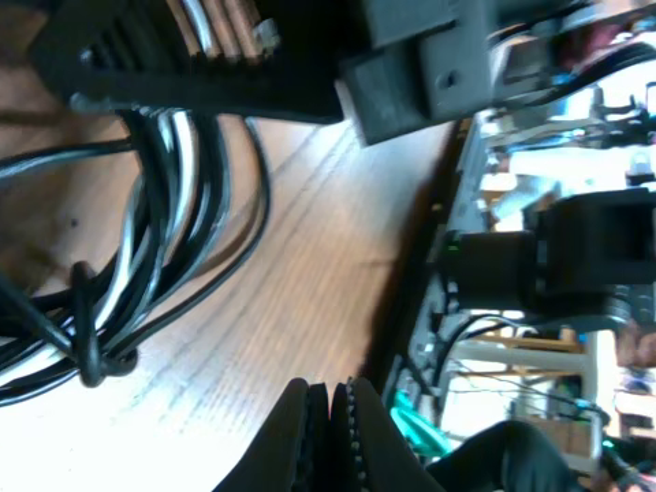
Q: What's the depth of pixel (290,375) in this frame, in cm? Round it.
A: Looks like 25 centimetres.
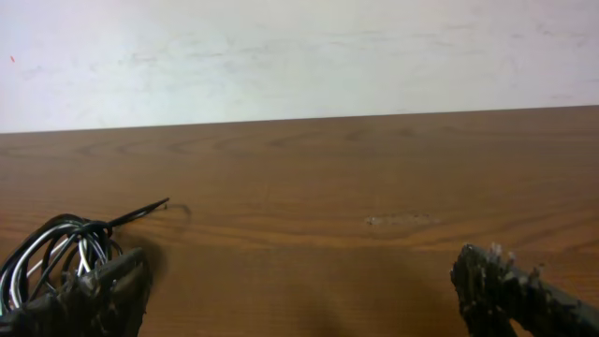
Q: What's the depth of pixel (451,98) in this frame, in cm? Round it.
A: Looks like 55 centimetres.
